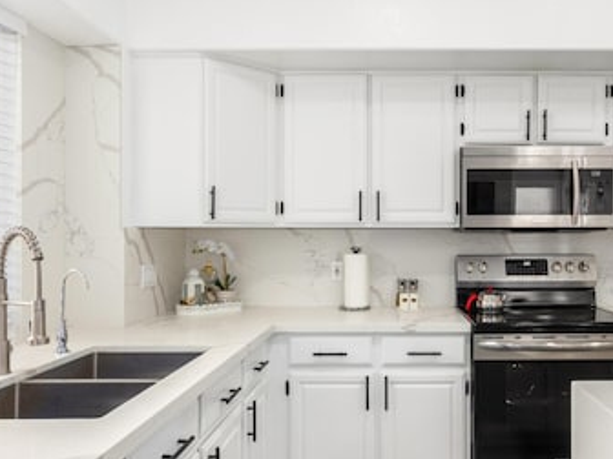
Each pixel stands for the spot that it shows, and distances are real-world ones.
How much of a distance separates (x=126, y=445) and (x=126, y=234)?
1.62 meters

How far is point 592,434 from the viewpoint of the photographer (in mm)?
1110

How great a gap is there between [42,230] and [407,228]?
1.67 meters

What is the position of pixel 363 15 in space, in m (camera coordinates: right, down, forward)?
(0.26, -0.95, 2.53)

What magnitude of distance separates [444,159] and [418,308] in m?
0.80

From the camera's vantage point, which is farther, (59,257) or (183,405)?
(59,257)

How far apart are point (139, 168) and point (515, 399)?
1978 mm

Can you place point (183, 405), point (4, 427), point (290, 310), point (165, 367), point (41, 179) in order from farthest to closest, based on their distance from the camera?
point (290, 310) → point (41, 179) → point (165, 367) → point (183, 405) → point (4, 427)

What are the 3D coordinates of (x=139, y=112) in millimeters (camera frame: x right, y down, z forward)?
(-742, -535, 2756)

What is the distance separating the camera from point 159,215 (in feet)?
9.02

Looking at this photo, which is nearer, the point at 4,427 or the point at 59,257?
the point at 4,427

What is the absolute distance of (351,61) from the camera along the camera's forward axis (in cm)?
272

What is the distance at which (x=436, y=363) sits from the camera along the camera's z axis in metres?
2.50

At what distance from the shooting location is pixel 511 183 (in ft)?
8.73

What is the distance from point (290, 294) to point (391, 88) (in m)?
1.24

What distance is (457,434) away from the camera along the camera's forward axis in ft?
8.13

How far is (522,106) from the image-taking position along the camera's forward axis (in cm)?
271

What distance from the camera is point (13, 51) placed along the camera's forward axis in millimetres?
2373

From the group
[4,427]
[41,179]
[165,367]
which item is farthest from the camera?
[41,179]

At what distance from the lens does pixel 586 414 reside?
1.14m

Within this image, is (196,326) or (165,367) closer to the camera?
(165,367)

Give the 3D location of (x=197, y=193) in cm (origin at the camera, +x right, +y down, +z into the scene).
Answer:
(-48, -16, 272)

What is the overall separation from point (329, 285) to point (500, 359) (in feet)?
3.63
